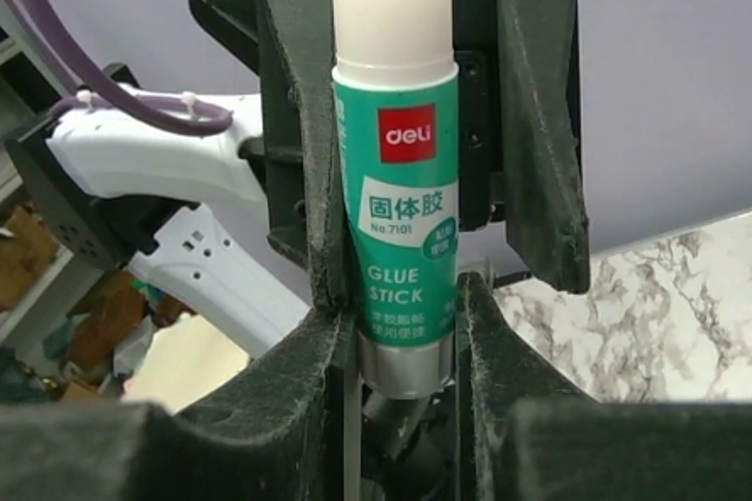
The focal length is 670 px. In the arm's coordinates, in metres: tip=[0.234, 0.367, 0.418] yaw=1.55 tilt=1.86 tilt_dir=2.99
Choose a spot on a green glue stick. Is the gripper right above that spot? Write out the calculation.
Green glue stick: pixel (395, 73)
Going straight down, the gripper lands at: (421, 284)
Offset right in the picture: about 0.024 m, ignoring height (the point only appears left of the landing spot because of the viewpoint)
Offset up in the picture: about -0.028 m, ignoring height (the point only appears above the landing spot because of the viewpoint)
Picture right, in the arm's axes = (cos(yaw), sin(yaw)) = (cos(1.55), sin(1.55)) = (0.021, 1.000)
Picture up, in the arm's axes = (-sin(yaw), cos(yaw)) = (-1.000, 0.021)
Move = offset right * picture right + offset up * picture up = 0.024 * (0.021, 1.000) + (-0.028) * (-1.000, 0.021) = (0.029, 0.023) m
Target = tip + move = (0.234, 0.367) + (0.029, 0.023) = (0.263, 0.390) m
Length of the move = sqrt(0.029^2 + 0.023^2) = 0.037 m
Lined up (within 0.02 m)? 0.037 >= 0.02, so no
